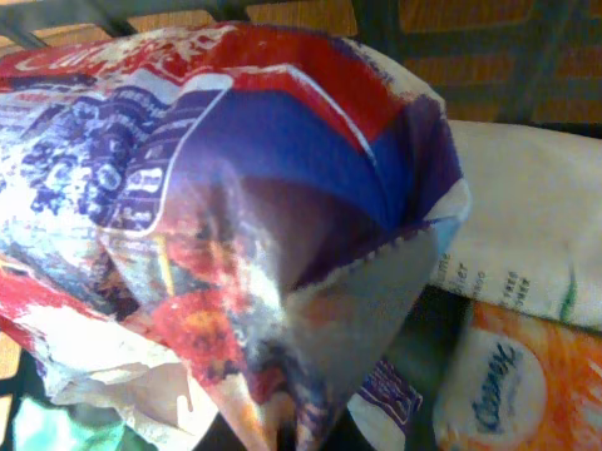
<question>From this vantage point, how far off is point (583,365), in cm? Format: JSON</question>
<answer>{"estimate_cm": 12}</answer>
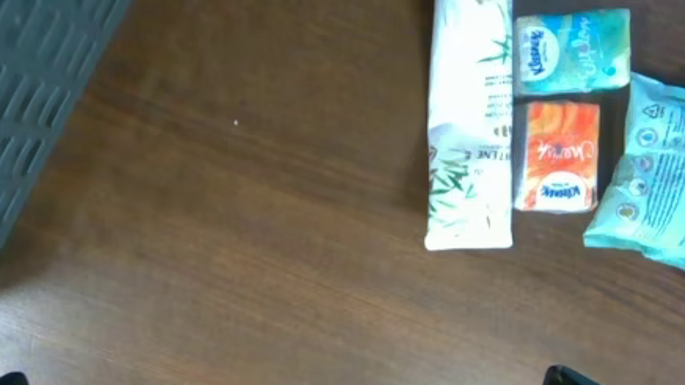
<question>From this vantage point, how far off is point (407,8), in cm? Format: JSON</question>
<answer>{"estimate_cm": 39}</answer>
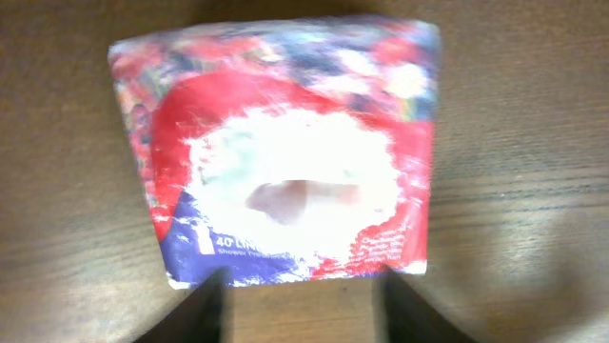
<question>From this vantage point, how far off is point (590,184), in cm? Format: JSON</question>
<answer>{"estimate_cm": 20}</answer>
